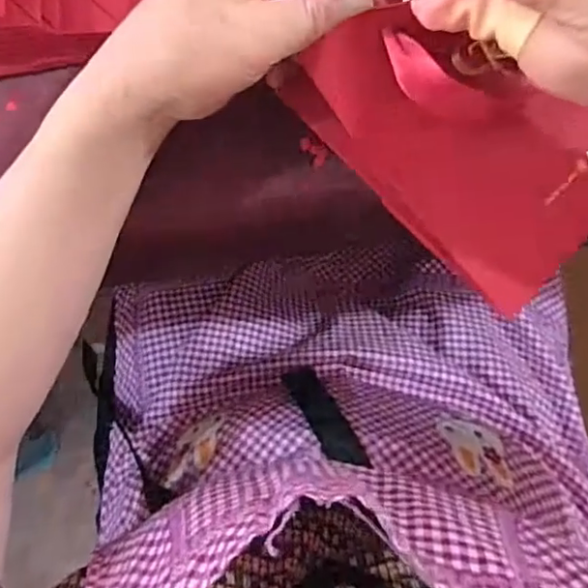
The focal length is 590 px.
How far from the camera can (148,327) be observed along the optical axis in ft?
1.643

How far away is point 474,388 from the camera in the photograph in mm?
486

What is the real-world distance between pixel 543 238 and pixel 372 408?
0.204m

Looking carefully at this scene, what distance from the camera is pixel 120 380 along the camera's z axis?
1.661ft

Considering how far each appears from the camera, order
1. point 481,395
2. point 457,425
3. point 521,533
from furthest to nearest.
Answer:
1. point 481,395
2. point 457,425
3. point 521,533

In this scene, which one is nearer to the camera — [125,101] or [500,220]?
[125,101]

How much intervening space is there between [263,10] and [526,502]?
342mm

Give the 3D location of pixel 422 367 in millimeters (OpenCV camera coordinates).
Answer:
(98, 52, 496)

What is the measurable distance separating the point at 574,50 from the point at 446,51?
0.074m

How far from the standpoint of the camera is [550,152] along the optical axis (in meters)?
0.260

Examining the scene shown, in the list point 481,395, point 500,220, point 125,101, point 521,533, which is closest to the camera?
point 125,101

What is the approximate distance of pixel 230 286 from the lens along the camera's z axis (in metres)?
0.522

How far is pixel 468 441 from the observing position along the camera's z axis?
42.4 cm

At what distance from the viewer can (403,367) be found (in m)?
0.495

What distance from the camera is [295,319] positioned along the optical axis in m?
0.529

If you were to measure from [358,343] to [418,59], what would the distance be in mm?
305

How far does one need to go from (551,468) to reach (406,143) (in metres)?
0.320

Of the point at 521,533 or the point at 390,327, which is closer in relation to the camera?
the point at 521,533

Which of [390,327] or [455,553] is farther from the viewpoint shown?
[390,327]

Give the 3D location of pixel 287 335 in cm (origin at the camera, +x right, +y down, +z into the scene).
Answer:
(-0.8, 3.0, 51.8)

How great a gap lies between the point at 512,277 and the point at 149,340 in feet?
1.062

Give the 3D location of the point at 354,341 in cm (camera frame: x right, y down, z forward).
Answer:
(4.7, 3.3, 50.2)

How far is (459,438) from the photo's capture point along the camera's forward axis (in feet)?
1.393
